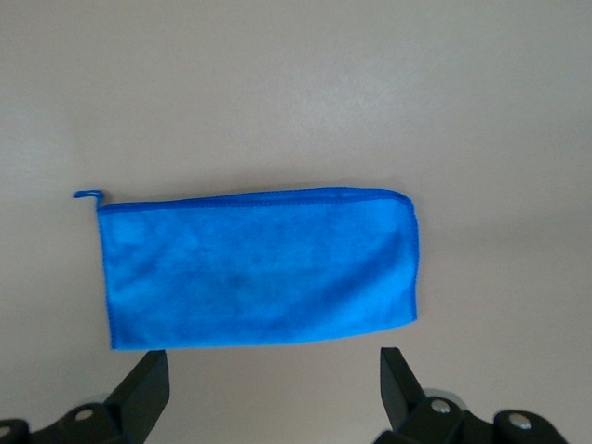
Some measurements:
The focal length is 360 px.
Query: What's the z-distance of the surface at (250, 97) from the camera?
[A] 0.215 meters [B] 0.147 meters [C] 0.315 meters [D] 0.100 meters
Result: C
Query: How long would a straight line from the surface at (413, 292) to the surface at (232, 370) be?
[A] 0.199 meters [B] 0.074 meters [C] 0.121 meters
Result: A
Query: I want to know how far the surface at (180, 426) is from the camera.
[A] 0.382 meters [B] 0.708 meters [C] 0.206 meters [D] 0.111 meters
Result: A
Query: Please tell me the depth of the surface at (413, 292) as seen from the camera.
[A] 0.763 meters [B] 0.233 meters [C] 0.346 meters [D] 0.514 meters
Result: C
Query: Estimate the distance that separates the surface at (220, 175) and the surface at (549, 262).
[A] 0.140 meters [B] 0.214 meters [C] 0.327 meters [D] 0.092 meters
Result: C
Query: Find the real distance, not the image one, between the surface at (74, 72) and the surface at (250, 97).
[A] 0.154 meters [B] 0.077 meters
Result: A
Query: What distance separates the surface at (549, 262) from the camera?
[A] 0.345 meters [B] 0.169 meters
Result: A
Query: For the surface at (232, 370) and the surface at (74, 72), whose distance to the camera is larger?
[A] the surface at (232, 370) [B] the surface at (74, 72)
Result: A
